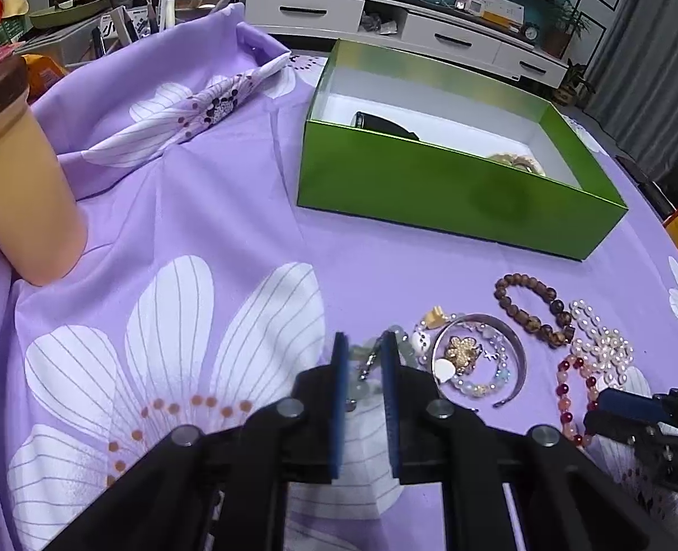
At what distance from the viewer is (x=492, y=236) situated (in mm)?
256

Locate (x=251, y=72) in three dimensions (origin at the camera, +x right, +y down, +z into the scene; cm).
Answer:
(-9.2, -20.2, 29.6)

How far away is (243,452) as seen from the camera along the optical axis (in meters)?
0.065

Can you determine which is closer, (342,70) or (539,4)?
(342,70)

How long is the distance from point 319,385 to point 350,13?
1.832m

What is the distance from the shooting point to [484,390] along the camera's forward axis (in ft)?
0.597

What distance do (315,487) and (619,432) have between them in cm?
18.0

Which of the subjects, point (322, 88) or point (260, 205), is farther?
point (322, 88)

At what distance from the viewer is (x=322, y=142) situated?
20.2 centimetres

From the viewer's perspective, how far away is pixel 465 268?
241 millimetres

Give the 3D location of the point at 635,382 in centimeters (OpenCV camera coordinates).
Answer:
(24.8, 9.7, 20.0)

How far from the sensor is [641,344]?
0.224 metres

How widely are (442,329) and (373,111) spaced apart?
0.876 feet

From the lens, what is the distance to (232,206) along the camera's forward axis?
0.214m

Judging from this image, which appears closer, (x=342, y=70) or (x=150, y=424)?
(x=150, y=424)

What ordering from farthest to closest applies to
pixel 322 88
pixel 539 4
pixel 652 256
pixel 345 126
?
pixel 539 4 > pixel 652 256 > pixel 322 88 > pixel 345 126

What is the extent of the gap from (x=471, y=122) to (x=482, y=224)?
201 millimetres

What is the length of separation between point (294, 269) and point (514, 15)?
2.393m

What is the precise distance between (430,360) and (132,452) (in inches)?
6.66

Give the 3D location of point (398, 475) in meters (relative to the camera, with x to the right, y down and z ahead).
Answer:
(0.012, 0.044, 0.065)

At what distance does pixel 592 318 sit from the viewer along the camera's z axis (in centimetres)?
23.1

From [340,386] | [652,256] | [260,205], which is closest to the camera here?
[340,386]

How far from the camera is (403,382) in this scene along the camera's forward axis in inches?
3.50
